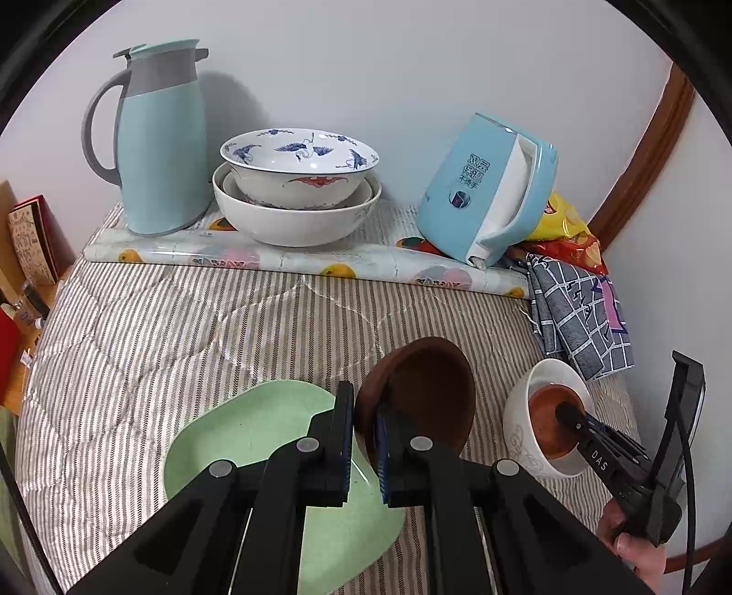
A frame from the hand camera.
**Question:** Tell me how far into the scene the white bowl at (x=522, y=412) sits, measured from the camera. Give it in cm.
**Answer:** About 19.9 centimeters

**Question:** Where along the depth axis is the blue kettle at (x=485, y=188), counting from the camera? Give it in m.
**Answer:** About 0.286 meters

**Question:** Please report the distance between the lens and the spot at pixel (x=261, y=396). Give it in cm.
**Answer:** About 18.2 centimeters

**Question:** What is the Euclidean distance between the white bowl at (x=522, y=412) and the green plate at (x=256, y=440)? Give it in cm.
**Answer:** About 21.1 centimeters

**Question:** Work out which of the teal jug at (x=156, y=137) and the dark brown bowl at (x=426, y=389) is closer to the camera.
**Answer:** The dark brown bowl

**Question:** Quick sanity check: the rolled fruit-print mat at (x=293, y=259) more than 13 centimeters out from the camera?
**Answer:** Yes

